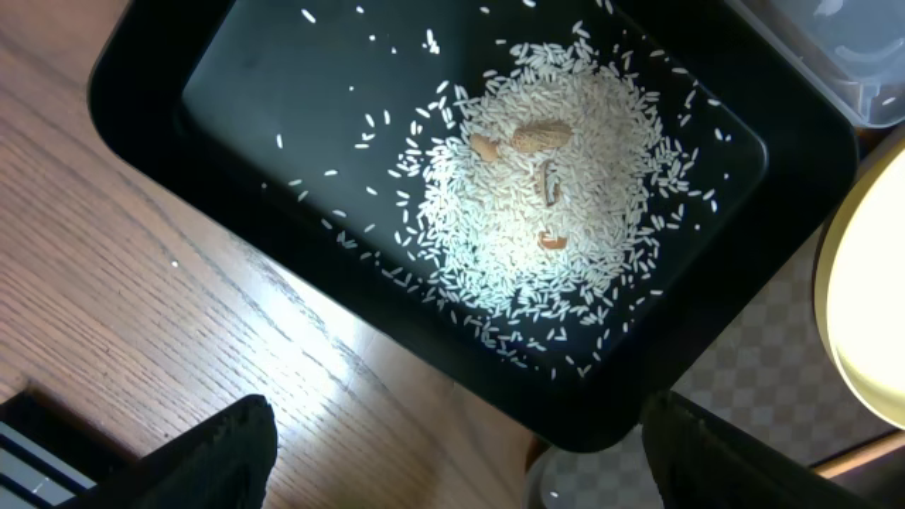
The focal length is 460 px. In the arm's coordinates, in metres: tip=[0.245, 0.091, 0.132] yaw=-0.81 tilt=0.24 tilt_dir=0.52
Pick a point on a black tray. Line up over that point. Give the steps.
Black tray: at (171, 127)
Spot straight below the gripper: (438, 260)
Offset right in the image ≈ -0.123 m
Offset up in the image ≈ 0.063 m
Image right, in the arm's axes = (cos(yaw), sin(yaw)) = (cos(-0.81), sin(-0.81)) = (0.689, -0.724)
Image up, in the arm's axes = (-sin(yaw), cos(yaw)) = (0.724, 0.689)
Move = offset right × image right + offset up × image up = -0.123 × (0.689, -0.724) + 0.063 × (0.724, 0.689) = (-0.039, 0.132) m
Target = tip + move = (0.245, 0.091) + (-0.039, 0.132) = (0.206, 0.223) m
Length of the move = √((-0.039)² + 0.132²) = 0.138 m
Lined up to begin with (within 0.02 m)? 0.138 ≥ 0.02, so no
